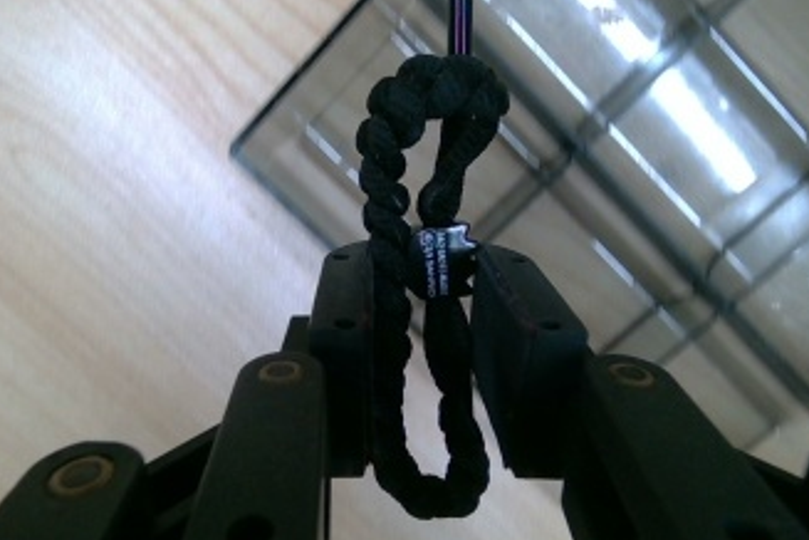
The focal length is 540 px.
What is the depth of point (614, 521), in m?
0.06
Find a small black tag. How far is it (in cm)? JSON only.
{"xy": [441, 253], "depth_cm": 9.8}
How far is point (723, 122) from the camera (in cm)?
15.7
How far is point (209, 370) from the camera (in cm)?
18.6
